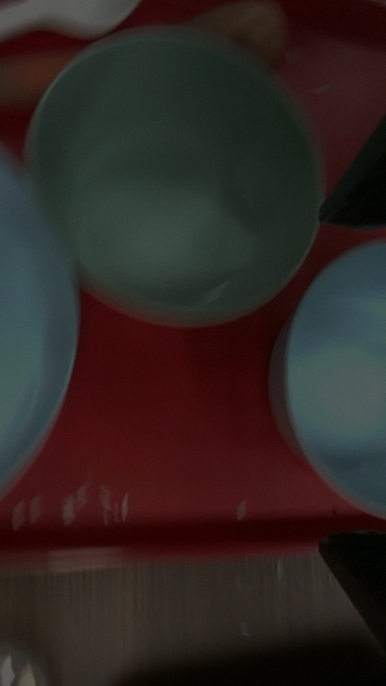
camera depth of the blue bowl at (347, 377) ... 0.228 meters
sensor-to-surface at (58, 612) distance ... 0.184 meters
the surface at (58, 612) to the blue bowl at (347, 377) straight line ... 0.179 meters
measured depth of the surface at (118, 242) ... 0.215 meters
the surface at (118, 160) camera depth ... 0.215 meters
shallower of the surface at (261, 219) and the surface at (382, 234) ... The surface at (261, 219)
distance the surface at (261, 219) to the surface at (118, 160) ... 0.074 meters
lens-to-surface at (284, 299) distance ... 0.232 meters
